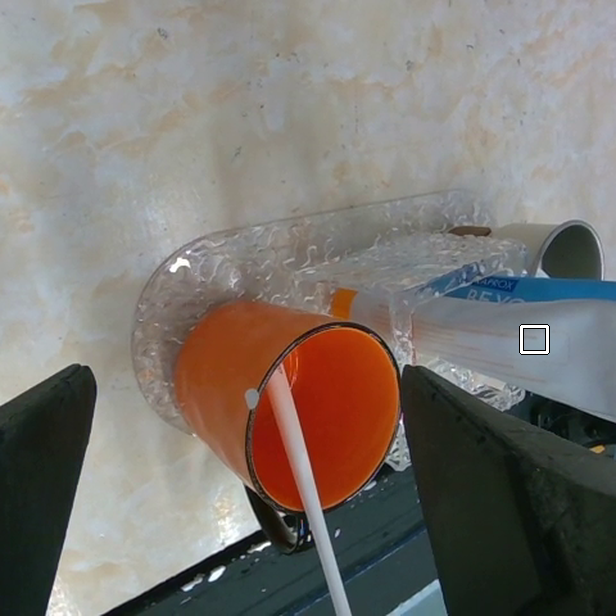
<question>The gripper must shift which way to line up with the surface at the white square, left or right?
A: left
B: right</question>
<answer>B</answer>
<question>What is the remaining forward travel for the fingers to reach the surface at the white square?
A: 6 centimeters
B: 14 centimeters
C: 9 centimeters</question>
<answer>A</answer>
